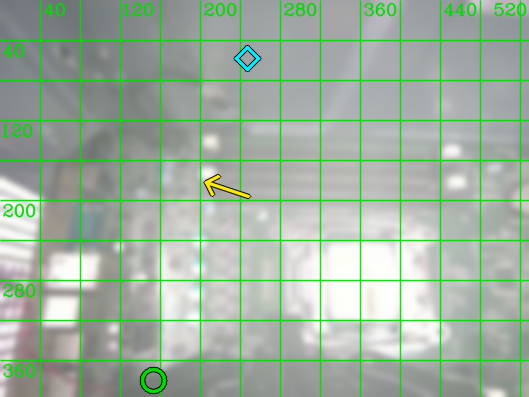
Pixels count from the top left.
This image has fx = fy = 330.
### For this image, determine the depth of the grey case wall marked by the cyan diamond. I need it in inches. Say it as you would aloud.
six inches

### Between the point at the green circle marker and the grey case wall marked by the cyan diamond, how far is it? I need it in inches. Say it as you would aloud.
five inches

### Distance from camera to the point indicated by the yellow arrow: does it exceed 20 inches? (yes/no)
no

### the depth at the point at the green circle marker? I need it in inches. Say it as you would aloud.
four inches

